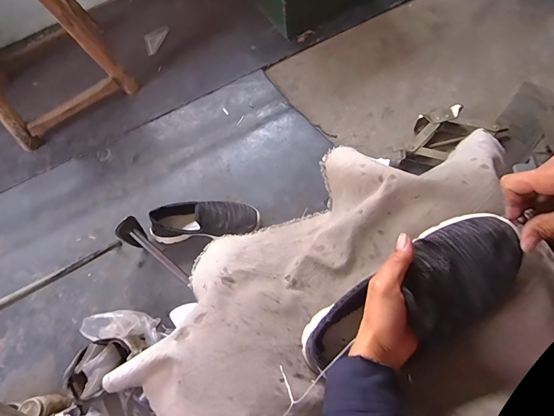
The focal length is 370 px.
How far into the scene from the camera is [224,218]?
0.835 metres

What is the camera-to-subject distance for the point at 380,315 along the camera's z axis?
348mm

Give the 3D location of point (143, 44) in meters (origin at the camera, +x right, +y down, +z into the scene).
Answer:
(-0.417, -0.508, 1.136)

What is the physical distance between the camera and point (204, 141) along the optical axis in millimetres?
1005

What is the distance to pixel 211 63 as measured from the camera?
1.103m

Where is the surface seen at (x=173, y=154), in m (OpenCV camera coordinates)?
(-0.280, -0.145, 0.989)

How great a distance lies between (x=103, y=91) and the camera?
1052mm

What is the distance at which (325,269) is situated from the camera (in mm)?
537

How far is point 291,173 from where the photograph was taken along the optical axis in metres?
0.924

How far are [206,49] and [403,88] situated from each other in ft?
1.964

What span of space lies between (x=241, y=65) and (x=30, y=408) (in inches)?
37.79

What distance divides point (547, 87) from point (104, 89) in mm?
1193

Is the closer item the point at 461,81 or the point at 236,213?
the point at 236,213

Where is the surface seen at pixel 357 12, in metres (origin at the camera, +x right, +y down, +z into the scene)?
(0.248, -0.603, 1.127)

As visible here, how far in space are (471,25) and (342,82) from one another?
41.0 cm

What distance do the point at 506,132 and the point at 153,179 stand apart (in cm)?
89.0

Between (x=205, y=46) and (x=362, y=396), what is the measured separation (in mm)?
1080

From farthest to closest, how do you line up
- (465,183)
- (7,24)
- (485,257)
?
1. (7,24)
2. (465,183)
3. (485,257)

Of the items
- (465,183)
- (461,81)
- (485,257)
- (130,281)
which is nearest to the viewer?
(485,257)

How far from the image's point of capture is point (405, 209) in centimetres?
44.9

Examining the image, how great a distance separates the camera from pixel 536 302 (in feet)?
1.245

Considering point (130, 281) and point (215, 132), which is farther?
point (215, 132)

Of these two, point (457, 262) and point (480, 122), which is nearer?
point (457, 262)
